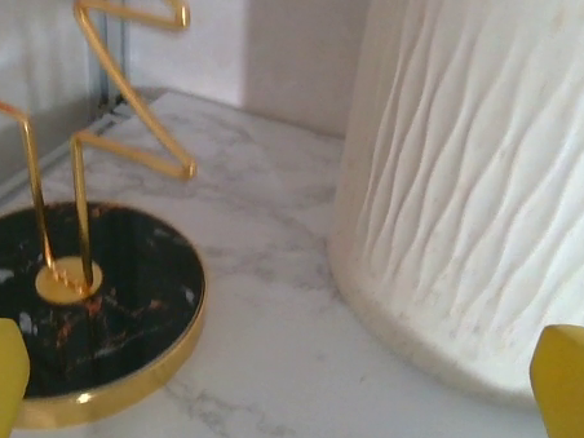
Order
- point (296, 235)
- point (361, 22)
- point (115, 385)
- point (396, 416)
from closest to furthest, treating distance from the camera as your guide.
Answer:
point (115, 385) < point (396, 416) < point (296, 235) < point (361, 22)

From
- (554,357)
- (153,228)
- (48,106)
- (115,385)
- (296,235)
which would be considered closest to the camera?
(554,357)

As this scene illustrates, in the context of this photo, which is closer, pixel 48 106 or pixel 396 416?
pixel 396 416

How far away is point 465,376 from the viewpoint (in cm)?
27.7

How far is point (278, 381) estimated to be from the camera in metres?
0.276

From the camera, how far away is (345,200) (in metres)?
0.306

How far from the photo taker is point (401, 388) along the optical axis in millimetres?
288

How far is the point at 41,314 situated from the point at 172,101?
326mm

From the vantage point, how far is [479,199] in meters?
0.220

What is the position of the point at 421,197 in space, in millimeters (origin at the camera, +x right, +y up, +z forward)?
(61, 11, 240)

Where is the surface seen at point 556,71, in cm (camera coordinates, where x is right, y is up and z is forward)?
(9.4, 5.2, 17.9)

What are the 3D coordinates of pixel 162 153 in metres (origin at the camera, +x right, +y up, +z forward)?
(-0.116, 0.059, 0.445)

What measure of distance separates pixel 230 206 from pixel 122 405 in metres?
0.185

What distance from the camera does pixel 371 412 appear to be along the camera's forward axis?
0.891 ft

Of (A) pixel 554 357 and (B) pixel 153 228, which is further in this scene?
(B) pixel 153 228

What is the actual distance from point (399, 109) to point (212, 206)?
0.200m

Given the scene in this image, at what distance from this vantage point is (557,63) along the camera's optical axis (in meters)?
0.178

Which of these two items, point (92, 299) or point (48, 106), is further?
point (48, 106)

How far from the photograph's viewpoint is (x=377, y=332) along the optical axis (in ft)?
1.010

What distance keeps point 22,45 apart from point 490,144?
40.7 cm

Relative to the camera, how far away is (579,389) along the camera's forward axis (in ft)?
0.281

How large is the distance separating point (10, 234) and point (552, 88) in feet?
0.965

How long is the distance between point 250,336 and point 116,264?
8.9 cm
